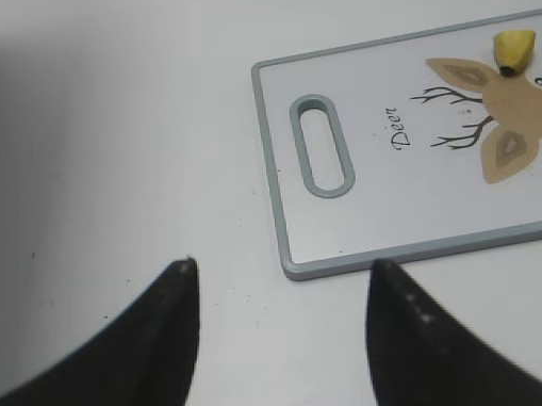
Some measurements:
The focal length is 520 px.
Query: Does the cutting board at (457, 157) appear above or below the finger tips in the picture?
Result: The cutting board at (457, 157) appears above the finger tips in the picture.
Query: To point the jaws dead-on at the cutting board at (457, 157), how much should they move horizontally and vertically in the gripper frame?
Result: The gripper should go 139 mm right and 68 mm down.
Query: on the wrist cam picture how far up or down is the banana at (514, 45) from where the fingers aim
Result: Just 7 mm up.
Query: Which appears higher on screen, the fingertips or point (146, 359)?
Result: The fingertips are higher in the photo.
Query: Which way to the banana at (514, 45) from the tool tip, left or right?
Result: Hmm, right.
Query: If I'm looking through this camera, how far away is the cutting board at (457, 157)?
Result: 402 mm.
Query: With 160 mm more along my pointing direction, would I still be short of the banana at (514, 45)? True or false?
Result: True.
